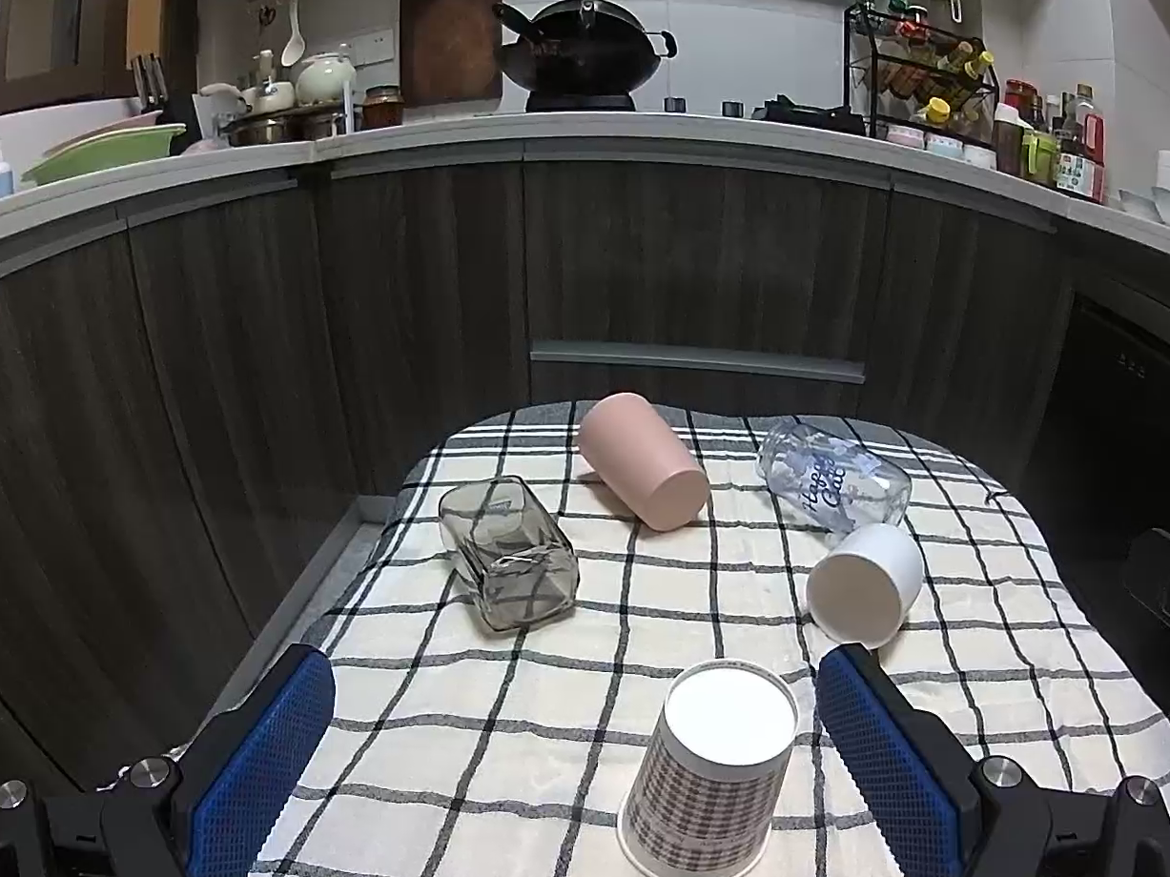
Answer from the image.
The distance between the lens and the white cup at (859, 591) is 0.324 meters.
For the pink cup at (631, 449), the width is 0.064 meters.
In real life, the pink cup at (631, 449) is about 0.122 meters long.
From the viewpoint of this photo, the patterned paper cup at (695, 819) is 0.192 meters away.
